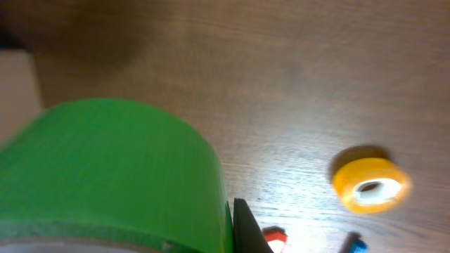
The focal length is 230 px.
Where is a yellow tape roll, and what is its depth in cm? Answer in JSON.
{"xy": [373, 185], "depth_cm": 21.7}
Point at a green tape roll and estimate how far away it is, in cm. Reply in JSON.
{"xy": [111, 172], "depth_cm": 6.1}
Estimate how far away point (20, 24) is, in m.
0.17
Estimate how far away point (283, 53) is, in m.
0.17
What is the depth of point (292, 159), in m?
0.21
